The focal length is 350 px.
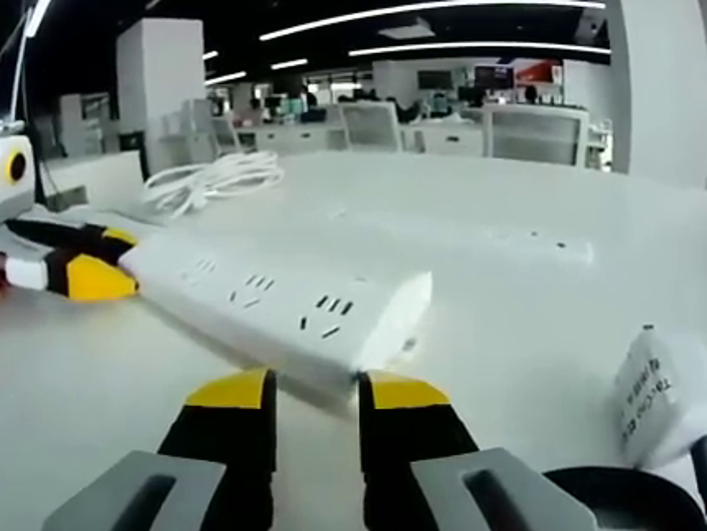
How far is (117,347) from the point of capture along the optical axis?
16.2cm

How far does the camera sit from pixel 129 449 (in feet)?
0.343

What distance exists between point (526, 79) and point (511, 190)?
4956 millimetres

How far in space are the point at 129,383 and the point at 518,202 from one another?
47.4cm

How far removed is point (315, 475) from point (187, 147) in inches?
178.90

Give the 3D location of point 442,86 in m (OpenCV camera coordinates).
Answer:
(1.328, -2.492, 4.380)

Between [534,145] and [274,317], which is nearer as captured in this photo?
[274,317]

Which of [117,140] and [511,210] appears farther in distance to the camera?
[117,140]

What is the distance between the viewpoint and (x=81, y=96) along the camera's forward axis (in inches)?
142.10

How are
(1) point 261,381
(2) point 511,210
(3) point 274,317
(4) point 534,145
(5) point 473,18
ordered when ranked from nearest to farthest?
(1) point 261,381 → (3) point 274,317 → (2) point 511,210 → (4) point 534,145 → (5) point 473,18

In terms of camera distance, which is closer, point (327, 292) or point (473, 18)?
point (327, 292)

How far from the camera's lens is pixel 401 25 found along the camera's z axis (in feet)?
13.673

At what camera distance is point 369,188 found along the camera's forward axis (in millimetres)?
517

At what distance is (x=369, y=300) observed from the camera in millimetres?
156

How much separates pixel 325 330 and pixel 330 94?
512.4 centimetres

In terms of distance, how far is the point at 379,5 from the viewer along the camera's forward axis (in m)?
3.695

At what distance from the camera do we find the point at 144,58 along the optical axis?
11.014ft

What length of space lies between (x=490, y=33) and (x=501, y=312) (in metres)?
5.463

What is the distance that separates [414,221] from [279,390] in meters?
0.259

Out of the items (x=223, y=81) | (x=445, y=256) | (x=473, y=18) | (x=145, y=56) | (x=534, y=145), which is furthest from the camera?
(x=223, y=81)

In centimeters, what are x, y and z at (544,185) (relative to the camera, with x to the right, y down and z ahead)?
(33.6, -12.7, 53.0)

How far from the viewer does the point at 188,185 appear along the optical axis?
415 mm

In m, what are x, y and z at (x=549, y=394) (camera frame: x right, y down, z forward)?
(0.091, 0.062, 0.135)
